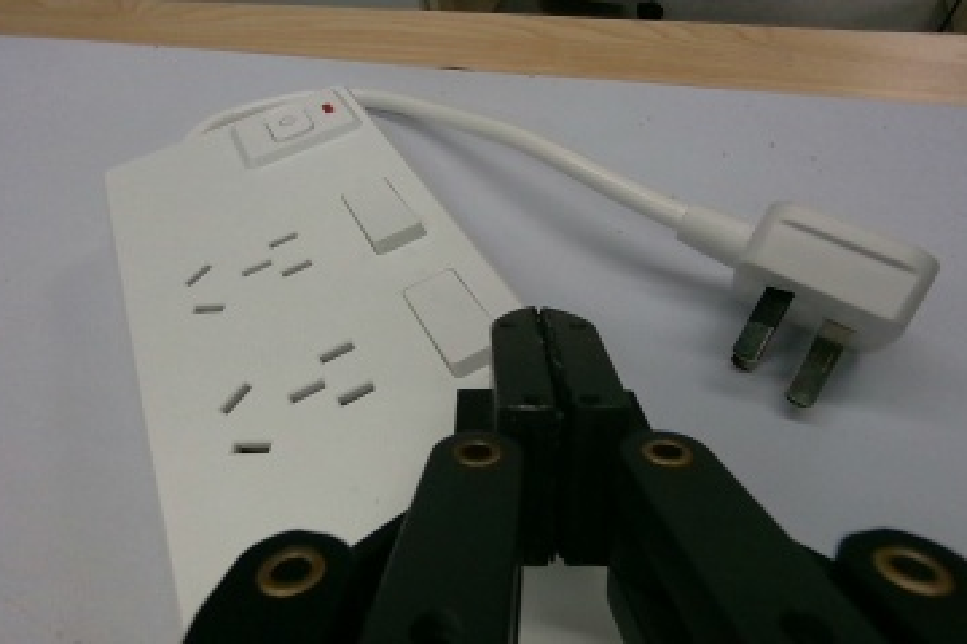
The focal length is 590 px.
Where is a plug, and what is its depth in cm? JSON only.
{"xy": [831, 275], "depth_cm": 12.0}
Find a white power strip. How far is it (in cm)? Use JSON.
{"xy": [315, 296], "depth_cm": 14.1}
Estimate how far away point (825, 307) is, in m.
0.125
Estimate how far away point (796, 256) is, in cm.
12.3
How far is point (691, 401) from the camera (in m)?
0.141
